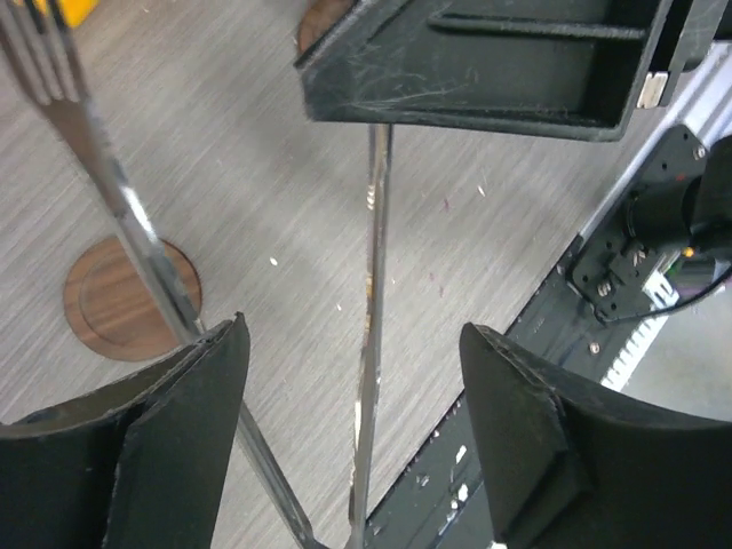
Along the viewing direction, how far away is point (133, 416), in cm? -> 7.4 cm
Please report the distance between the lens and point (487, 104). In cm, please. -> 11.8 cm
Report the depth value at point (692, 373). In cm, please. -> 44.5 cm
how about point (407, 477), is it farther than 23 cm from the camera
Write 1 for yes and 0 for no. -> 1
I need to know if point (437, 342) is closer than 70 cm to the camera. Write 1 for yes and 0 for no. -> 1
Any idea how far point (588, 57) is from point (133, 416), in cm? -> 13.0 cm
